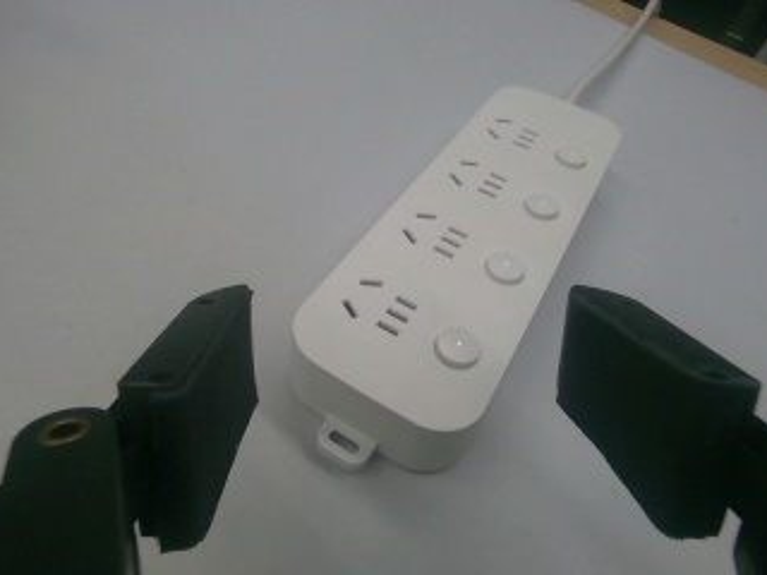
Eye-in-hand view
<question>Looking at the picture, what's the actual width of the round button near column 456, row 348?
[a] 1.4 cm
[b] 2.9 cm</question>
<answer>a</answer>
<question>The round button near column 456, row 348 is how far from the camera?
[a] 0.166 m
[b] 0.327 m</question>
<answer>a</answer>
